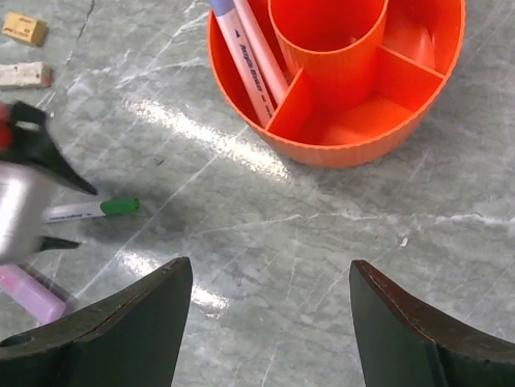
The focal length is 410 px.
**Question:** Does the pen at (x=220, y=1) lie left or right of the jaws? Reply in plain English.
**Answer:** left

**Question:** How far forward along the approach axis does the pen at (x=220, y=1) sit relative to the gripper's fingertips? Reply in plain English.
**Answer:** 16.3 cm more.

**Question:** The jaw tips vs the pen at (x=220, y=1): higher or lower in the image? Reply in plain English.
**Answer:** The jaw tips are lower in the image.

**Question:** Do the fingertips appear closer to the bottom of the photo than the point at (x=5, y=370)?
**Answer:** No.

